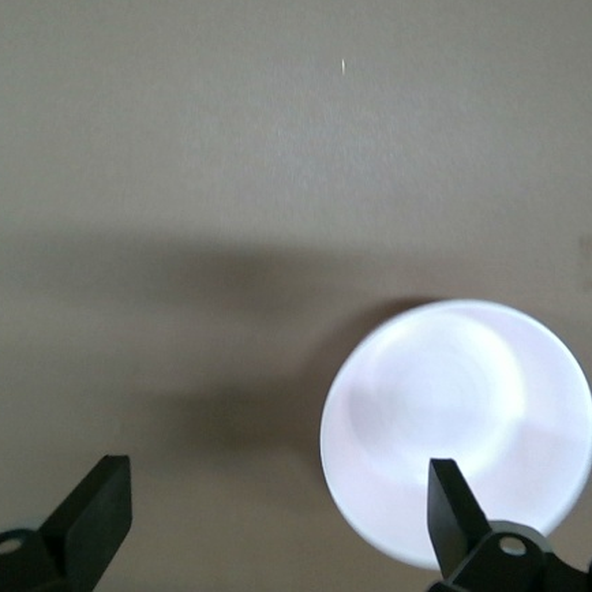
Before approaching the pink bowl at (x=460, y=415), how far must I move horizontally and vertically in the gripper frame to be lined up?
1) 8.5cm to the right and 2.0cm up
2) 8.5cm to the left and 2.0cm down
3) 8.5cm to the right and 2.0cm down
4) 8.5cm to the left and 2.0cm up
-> 3)
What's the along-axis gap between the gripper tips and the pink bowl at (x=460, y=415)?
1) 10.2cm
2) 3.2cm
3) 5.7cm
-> 1)
